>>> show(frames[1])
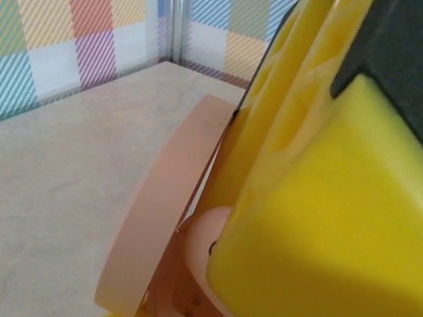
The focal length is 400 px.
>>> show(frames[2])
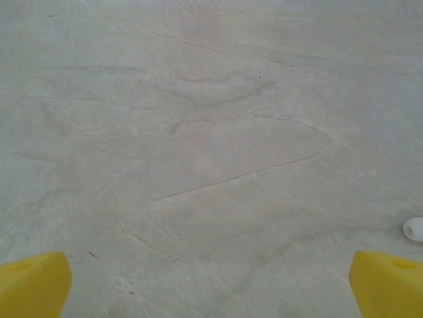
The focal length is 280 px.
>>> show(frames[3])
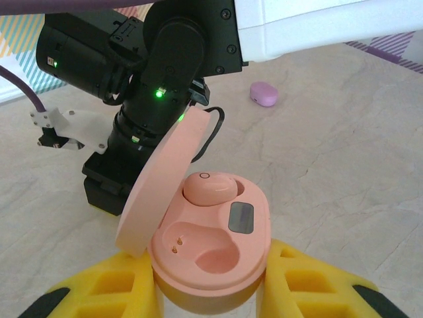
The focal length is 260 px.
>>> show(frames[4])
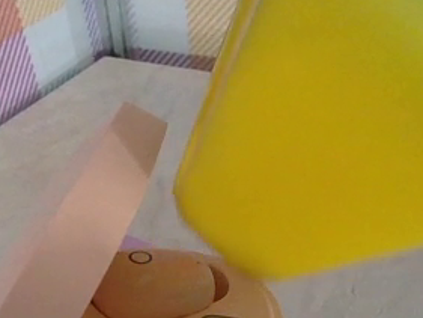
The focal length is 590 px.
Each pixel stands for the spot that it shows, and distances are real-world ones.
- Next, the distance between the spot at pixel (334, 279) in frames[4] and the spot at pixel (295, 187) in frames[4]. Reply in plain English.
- Just about 16.2 in.
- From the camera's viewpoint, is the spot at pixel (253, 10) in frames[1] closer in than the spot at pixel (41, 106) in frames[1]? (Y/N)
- N
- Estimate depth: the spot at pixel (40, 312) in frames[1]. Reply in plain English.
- It's 13.2 in away.
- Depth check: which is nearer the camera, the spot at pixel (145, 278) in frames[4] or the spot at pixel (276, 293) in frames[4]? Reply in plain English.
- The spot at pixel (145, 278) in frames[4].
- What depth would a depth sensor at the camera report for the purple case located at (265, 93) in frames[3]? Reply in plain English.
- Depth: 19.3 in.
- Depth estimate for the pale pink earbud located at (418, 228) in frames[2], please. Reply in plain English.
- Estimated at 5.4 in.
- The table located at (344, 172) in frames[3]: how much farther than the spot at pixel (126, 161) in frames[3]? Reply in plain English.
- It's 4.8 in deeper.
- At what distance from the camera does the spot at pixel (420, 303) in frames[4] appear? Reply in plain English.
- Roughly 16.8 in.
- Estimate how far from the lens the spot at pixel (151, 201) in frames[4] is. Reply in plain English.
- Maybe 21.7 in.
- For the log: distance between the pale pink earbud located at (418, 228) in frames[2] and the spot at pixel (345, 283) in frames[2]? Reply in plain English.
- roughly 1.8 in
